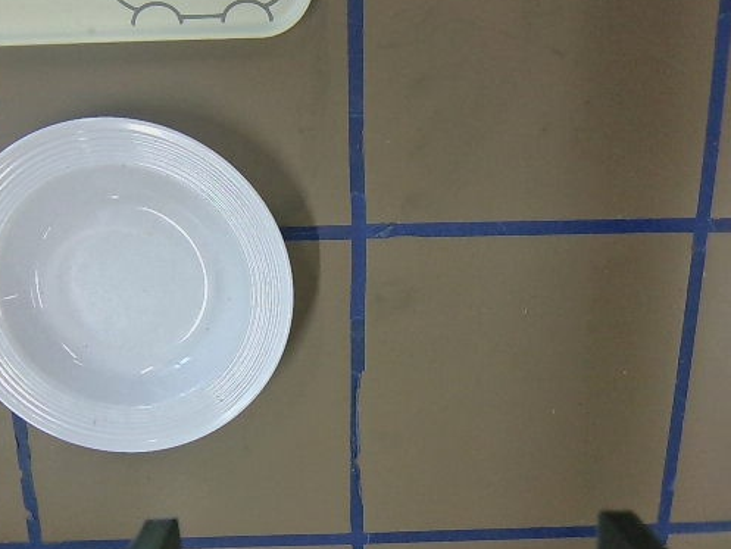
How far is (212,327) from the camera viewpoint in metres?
0.466

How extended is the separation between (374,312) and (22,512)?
0.307 m

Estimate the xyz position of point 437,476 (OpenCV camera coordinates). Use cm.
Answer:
(5.4, 15.2, 51.8)

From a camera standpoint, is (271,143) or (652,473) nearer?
(271,143)

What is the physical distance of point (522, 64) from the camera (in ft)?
1.467

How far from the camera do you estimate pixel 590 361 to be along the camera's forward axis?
50.3 cm

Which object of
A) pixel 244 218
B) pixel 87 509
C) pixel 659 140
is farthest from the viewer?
pixel 87 509

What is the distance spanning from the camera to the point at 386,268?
0.475 meters

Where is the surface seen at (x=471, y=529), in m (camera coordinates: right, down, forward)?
(0.082, 0.198, 0.533)

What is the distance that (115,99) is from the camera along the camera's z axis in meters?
0.434

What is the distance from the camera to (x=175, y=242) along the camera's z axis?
0.453 m

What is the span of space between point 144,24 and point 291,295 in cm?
19.2

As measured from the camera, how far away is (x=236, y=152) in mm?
449

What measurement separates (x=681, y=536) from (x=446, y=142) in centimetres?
36.5

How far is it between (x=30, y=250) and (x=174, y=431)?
0.504 feet

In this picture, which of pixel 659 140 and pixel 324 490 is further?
pixel 324 490

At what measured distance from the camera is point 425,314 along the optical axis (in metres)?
0.485

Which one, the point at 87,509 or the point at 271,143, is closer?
the point at 271,143

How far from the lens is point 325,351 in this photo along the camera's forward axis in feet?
1.599

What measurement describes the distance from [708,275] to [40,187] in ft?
1.486

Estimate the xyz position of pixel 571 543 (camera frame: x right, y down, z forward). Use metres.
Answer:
(0.162, 0.212, 0.542)

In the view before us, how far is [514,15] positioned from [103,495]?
1.458 ft

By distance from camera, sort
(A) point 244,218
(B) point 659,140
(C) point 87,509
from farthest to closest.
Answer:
(C) point 87,509
(B) point 659,140
(A) point 244,218
